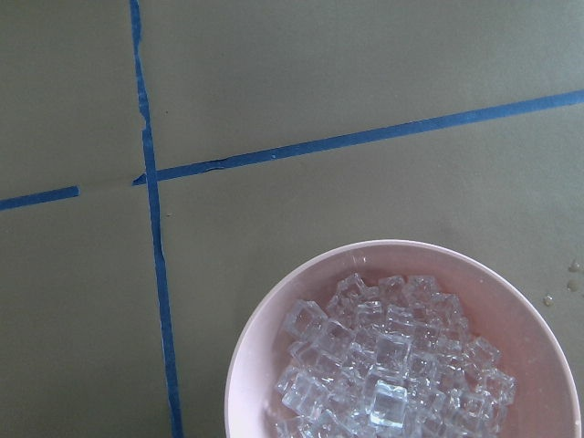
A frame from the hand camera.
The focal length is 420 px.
- Can you tell how far pixel [145, 410] is from the camera, in millimeters? Tell me briefly.
- Somewhere near 364 mm.
- How long would a straight line from pixel [95, 230] to pixel [47, 81] be, in millimeters? Tell me briefly.
- Around 158 mm, point to point.
- camera to pixel [46, 361] distance pls
I need it in millimeters. Answer in a sentence.
- The depth is 380 mm.
- What is the true 3D distance from pixel [145, 410] to pixel [80, 80], in millimeters? Tell me briefly.
- Close to 311 mm.
- How far away does pixel [80, 80] sit from the point where this was shot, in millimeters? Tell me briefly.
- 406 mm.
- For this image, determine the depth of pixel [172, 270]. I need it in millimeters. Tell me briefly.
- Depth: 374 mm.
- What's the distance from my viewpoint to pixel [238, 288], in millimeters? Tell me briefly.
- Approximately 364 mm.
